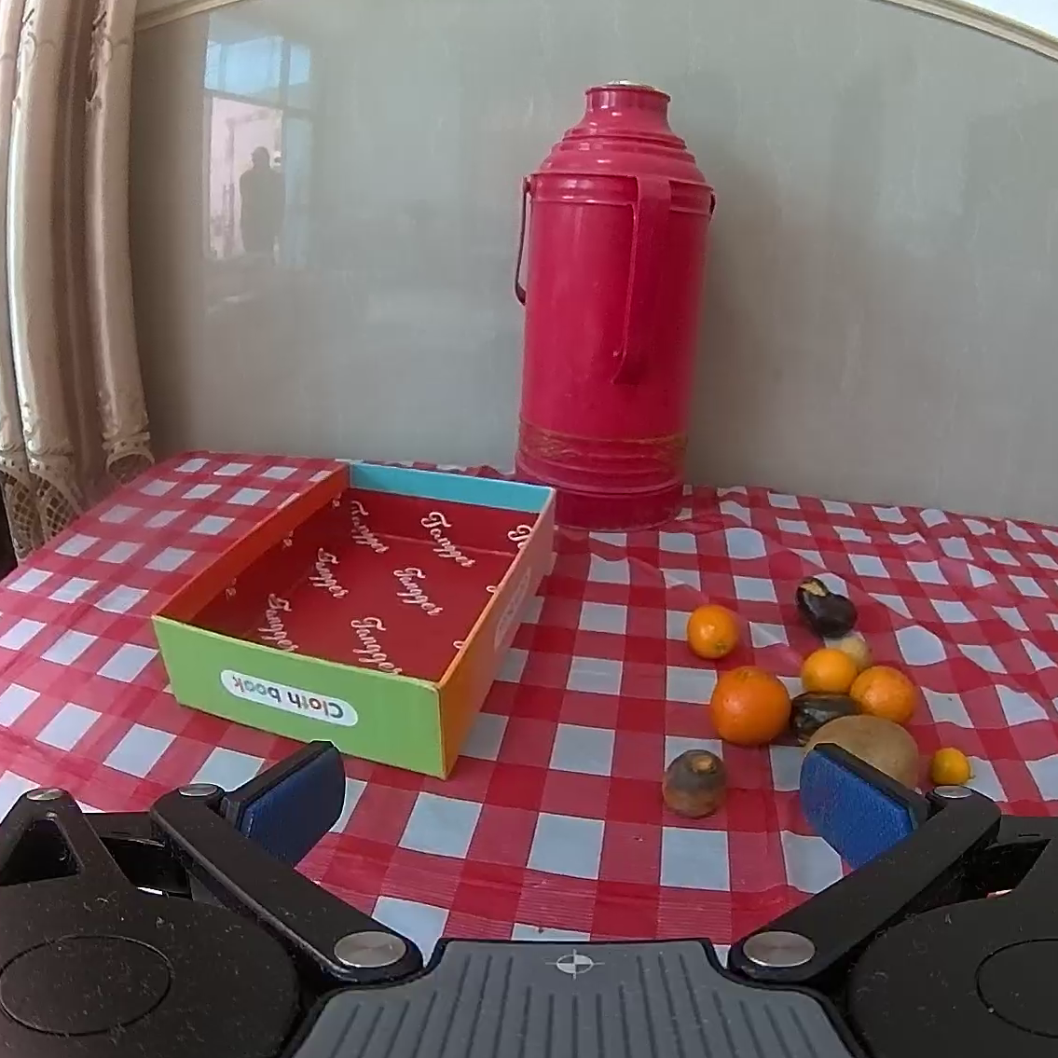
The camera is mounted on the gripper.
State which way the dark round fruit seen at x=696, y=776 must move sideways for it to be horizontally centred in the photo.
A: left
B: right
Answer: A
Going from the dark round fruit seen at x=696, y=776 to the orange seen at x=748, y=704, what are the camera-frame left/right, up/down and forward/back distances?
A: 3.2 cm to the left, 2.6 cm down and 3.6 cm forward
B: 3.2 cm to the left, 2.6 cm up and 3.6 cm forward
C: 3.2 cm to the right, 2.6 cm up and 3.6 cm forward
D: 3.2 cm to the right, 2.6 cm down and 3.6 cm forward
Answer: C
Does the dark round fruit seen at x=696, y=776 span less than 1.3 cm in width?
A: Yes
B: No
Answer: B
